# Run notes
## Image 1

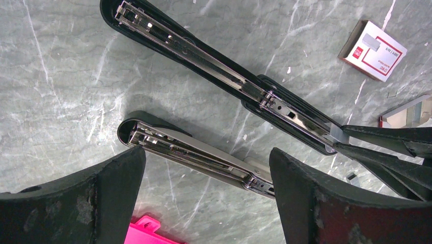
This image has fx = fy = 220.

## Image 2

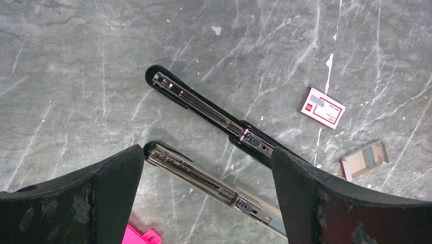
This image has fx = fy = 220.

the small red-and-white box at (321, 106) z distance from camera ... 325 millimeters
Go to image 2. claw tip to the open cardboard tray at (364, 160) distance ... 325 millimeters
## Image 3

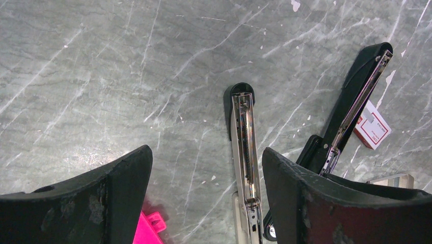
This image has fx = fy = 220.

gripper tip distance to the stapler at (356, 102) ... 215 millimeters
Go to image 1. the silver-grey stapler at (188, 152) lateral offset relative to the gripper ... left by 19 millimeters
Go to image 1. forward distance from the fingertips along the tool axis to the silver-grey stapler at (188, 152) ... 28 millimeters
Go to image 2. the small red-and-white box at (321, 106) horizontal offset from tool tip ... right by 162 millimeters
